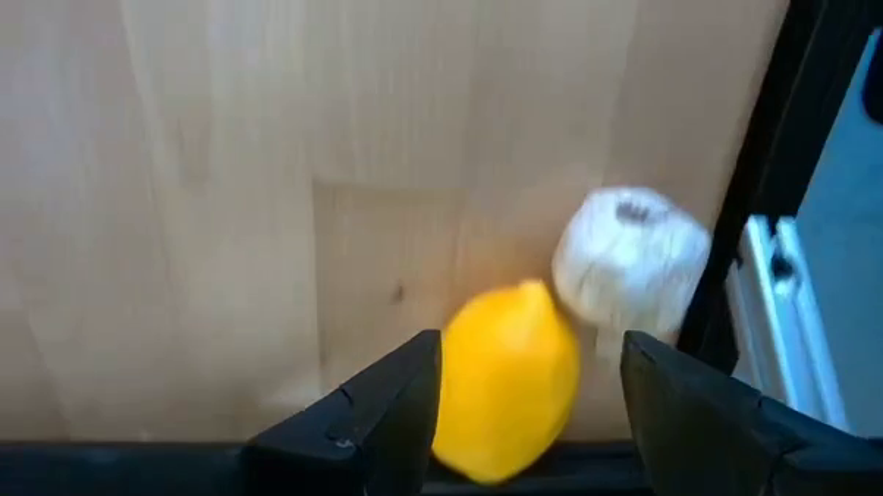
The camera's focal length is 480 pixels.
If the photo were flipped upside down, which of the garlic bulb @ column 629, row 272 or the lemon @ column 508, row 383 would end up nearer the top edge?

The lemon

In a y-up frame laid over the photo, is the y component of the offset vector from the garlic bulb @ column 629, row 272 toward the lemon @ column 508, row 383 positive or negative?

Negative

